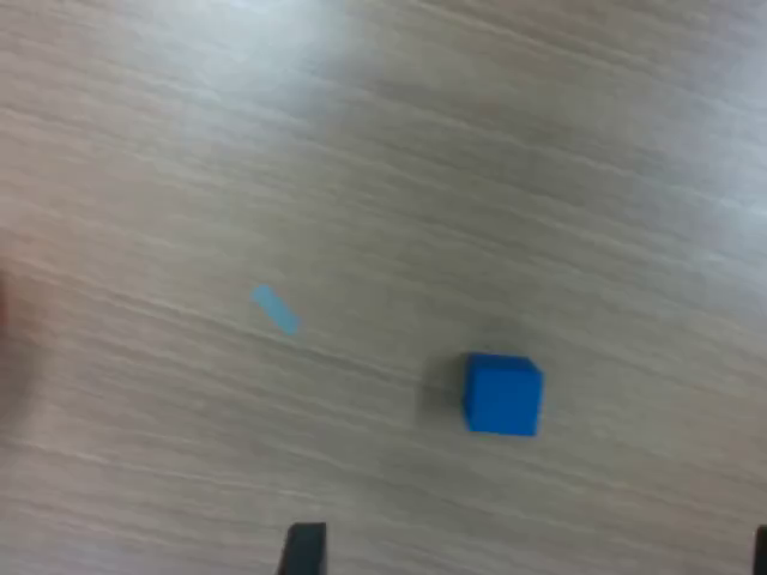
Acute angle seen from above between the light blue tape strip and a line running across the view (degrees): 46°
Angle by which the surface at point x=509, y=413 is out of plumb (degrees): 89°
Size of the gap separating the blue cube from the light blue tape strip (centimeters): 7 cm
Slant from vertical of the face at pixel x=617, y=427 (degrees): 90°
